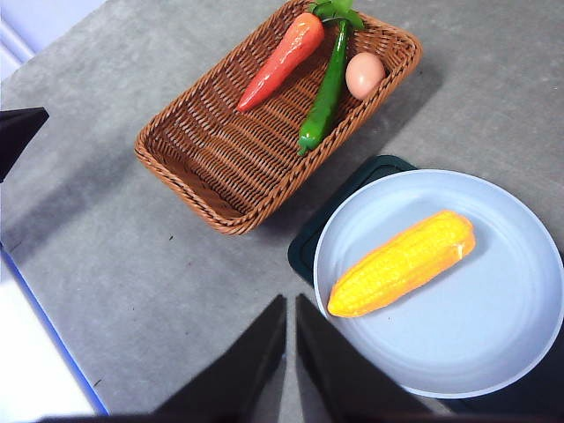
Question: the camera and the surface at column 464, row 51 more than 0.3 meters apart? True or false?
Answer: true

